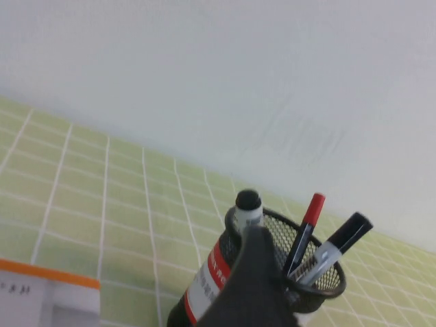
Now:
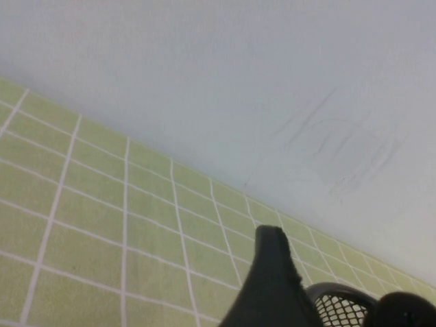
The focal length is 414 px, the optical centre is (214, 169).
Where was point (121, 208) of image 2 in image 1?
[144, 191]
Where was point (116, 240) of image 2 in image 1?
[144, 208]
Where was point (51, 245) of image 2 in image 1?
[108, 211]
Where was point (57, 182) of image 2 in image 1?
[103, 178]
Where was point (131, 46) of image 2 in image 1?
[138, 84]
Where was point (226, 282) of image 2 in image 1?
[215, 230]
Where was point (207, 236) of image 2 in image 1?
[202, 206]
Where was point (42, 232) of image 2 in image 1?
[101, 205]
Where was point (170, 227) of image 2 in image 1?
[177, 201]
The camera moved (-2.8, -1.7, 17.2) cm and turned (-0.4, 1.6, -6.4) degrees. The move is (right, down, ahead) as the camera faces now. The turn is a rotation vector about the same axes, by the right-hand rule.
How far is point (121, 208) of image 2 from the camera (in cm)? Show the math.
Match in image 1: (144, 191)
Lens distortion: small
Corrected for the turn = (144, 191) rotated by (0.4, -1.6, 6.4) degrees = (130, 180)
Disparity in y = 180 − 208 = -28 px
Pixels from centre = 180 − 169 = 11 px
Depth = (focal length × move down − pixels from centre × move ahead) / disparity = (414 × (-1.7) − 11 × 17.2) / (-28) = (-703.8 − 189.2) / (-28) = -893 / (-28) = 31.9 cm
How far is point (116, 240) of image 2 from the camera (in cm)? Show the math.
Match in image 1: (144, 208)
Lens distortion: small
Corrected for the turn = (144, 208) rotated by (0.4, -1.6, 6.4) degrees = (128, 197)
Disparity in y = 197 − 240 = -43 px
Pixels from centre = 197 − 169 = 28 px
Depth = (focal length × move down − pixels from centre × move ahead) / disparity = (414 × (-1.7) − 28 × 17.2) / (-43) = (-703.8 − 481.6) / (-43) = -1185.4 / (-43) = 27.6 cm
